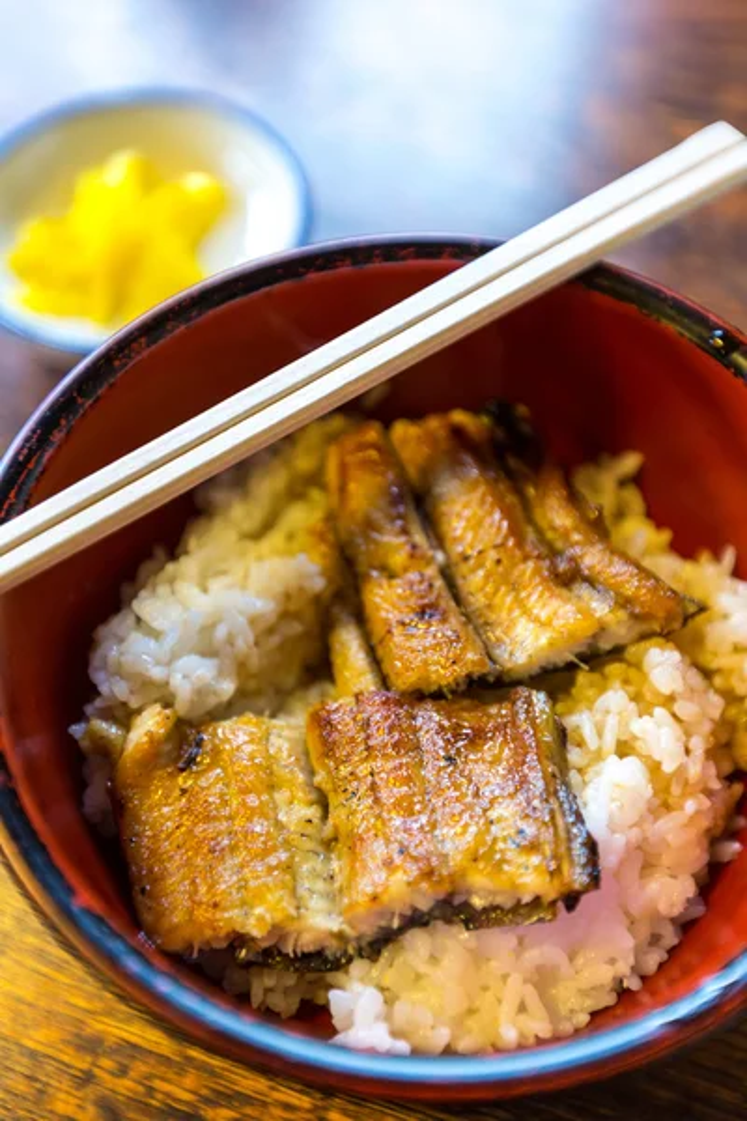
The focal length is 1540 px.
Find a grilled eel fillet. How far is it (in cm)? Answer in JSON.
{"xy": [372, 832], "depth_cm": 27.0}
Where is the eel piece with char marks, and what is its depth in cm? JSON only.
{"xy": [398, 570], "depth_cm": 30.4}
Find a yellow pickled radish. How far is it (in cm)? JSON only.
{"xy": [189, 204], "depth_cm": 38.8}
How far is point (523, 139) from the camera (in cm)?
40.6
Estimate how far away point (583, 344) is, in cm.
31.7
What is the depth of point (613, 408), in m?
0.33
